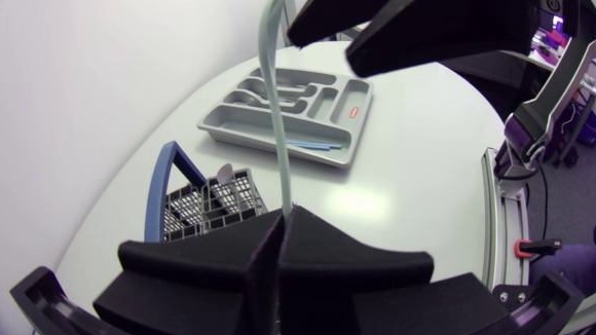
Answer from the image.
Could you estimate how far the metal spoon at (225, 173) is from the camera?
1: 3 in
2: 5 in
3: 11 in
4: 7 in
3
By how much does the camera's distance to the cutlery basket at (214, 206) exceed its distance to point (410, 321)?
1: 19 in
2: 10 in
3: 37 in
2
Distance of the drawer organizer at (337, 127) from the lens?
1: 12 in
2: 18 in
3: 27 in
2
How far off is point (346, 142) from whoever took this picture?
1: 18 in
2: 31 in
1
Okay, point (365, 116) versus point (437, 275): which one's closer to the camera?
1: point (437, 275)
2: point (365, 116)
1
